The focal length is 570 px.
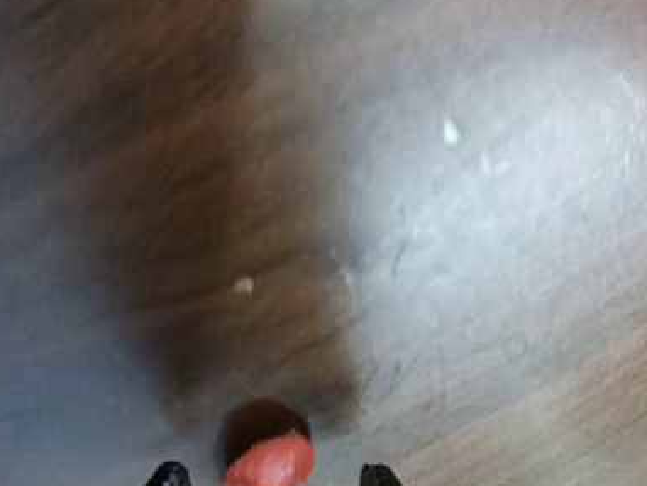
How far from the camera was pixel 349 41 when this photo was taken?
2.85 inches

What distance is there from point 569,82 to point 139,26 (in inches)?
2.51

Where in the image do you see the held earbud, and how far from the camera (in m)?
(268,483), 0.101 m

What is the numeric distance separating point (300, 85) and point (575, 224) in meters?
0.05

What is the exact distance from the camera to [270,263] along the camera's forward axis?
86mm

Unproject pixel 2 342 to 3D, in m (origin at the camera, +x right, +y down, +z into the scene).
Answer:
(-0.054, 0.018, 0.086)

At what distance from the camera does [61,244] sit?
0.08 metres

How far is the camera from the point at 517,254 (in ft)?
0.31

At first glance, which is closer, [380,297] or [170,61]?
[170,61]

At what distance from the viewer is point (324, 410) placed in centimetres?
10.3

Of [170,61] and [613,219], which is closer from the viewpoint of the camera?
[170,61]

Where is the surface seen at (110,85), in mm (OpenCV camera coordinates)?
(-28, -21, 70)

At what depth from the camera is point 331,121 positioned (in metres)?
0.08

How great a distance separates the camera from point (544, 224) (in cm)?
9.2

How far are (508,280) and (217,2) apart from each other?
0.07 meters

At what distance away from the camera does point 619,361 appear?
0.371 ft

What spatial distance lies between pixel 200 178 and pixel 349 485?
75 mm
